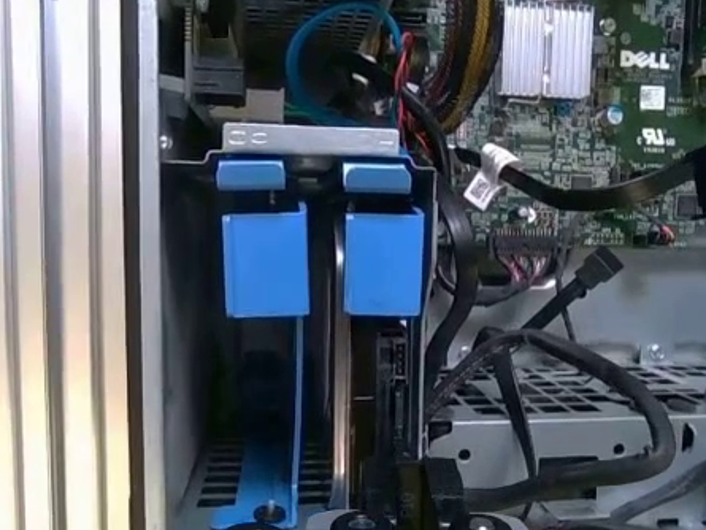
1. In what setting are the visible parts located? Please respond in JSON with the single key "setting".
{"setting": "inside an open computer case"}
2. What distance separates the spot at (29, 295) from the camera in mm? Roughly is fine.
Around 298 mm.
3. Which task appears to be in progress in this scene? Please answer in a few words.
Servicing or disassembling a computer.
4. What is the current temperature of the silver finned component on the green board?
The temperature of that component cannot be determined from the photograph.
